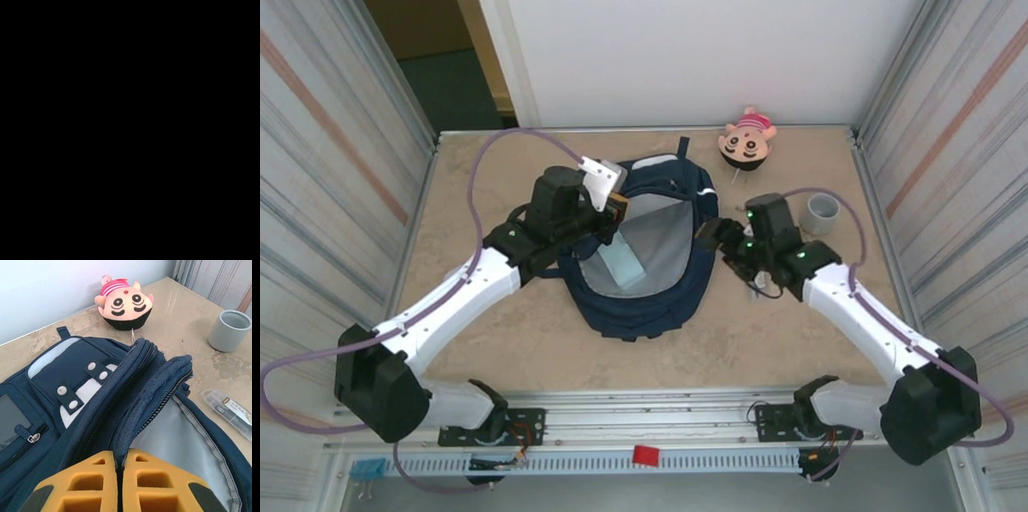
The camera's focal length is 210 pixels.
Which is closer: the grey cup at (229, 330), the spot at pixel (64, 426)? -> Should be the spot at pixel (64, 426).
I'm trying to figure out if the spot at pixel (165, 284) or the spot at pixel (191, 394) is closer to the camera. Which? -> The spot at pixel (191, 394) is closest.
Which is closer to where the photo was taken from, the round-faced plush toy at (124, 304) or the spot at pixel (194, 301)? -> I'd say the round-faced plush toy at (124, 304).
Next, the distance between the round-faced plush toy at (124, 304) and the grey cup at (229, 330). -> About 24.3cm, straight-line.
So how far is the spot at pixel (11, 349) from the spot at pixel (165, 284)? -> roughly 52.6cm
